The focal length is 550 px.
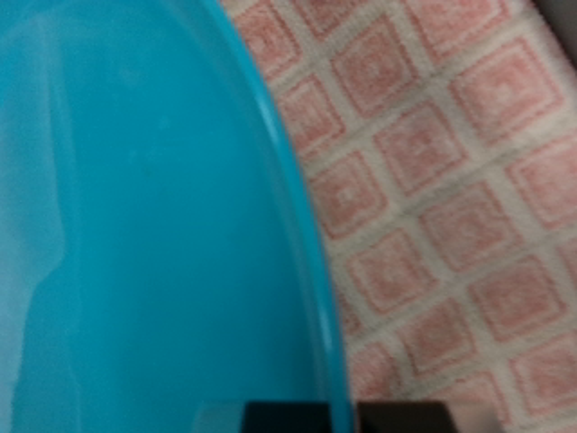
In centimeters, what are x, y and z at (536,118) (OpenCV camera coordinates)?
(5.2, -2.1, 12.0)

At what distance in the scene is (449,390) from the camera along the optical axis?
0.140 m

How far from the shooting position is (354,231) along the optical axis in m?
0.142

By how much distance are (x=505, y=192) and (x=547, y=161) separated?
0.011 m

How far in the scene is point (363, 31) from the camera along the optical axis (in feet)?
0.433

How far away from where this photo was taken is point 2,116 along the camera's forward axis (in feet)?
0.524

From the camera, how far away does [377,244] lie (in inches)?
5.52

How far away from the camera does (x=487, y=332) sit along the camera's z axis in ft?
0.451

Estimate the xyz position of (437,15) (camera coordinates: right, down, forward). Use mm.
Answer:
(31, -44, 122)

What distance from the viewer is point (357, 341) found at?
143mm

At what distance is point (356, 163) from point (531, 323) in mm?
58

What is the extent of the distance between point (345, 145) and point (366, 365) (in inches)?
2.25

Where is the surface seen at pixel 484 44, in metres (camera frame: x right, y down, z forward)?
(0.040, -0.037, 0.120)

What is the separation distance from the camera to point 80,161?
15.2 cm

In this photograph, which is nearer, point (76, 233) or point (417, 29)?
point (417, 29)

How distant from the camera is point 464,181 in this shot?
0.424 feet

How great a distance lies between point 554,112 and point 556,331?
5.2 centimetres

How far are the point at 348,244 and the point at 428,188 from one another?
0.97 inches

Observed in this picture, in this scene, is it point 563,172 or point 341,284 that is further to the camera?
point 341,284
